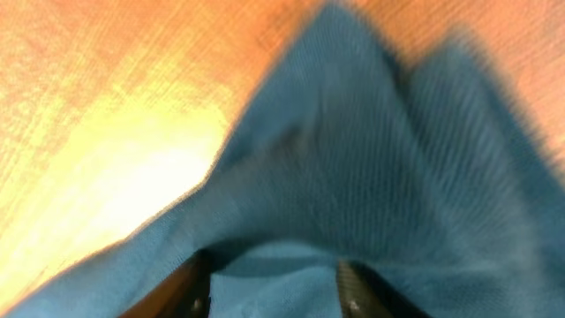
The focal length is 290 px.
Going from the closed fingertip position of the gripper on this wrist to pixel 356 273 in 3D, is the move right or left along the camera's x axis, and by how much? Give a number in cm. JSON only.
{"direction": "right", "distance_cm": 2.0}

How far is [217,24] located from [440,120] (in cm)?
8.8

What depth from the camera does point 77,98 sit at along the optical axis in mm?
146

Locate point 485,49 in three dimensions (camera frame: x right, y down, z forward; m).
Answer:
(0.061, -0.032, 0.084)

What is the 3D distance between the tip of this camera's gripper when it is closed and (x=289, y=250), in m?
0.027

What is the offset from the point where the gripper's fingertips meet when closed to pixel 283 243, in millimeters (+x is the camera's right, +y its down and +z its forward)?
(2, 1, 27)

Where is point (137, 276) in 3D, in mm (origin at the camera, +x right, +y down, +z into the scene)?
(-80, 67, 159)

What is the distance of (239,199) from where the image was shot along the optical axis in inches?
4.81

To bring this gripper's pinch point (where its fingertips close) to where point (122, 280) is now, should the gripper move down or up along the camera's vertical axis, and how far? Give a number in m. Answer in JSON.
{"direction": "down", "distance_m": 0.036}

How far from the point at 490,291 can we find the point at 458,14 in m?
0.094

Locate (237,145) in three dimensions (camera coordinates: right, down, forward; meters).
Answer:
(-0.018, -0.005, 0.119)

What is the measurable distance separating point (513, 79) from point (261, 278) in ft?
0.392

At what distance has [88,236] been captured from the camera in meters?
0.167

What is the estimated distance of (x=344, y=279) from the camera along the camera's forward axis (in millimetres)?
87

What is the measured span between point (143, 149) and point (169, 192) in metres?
0.024

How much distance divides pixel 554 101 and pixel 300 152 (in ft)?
0.254

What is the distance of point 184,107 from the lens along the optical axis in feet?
0.408

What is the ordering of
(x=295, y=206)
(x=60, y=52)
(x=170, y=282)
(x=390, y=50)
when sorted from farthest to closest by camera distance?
(x=60, y=52)
(x=295, y=206)
(x=390, y=50)
(x=170, y=282)

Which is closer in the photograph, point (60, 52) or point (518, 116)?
point (518, 116)

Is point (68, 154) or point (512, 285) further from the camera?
point (68, 154)

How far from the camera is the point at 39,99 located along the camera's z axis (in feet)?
0.511

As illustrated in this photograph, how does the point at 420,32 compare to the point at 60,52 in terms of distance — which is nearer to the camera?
the point at 420,32

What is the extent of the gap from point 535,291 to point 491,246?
2.0 centimetres

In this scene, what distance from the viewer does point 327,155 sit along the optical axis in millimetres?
107

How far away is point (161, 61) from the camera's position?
4.85 inches

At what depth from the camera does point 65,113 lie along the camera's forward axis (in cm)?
15.1

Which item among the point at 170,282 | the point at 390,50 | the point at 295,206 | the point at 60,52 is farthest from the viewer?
the point at 60,52
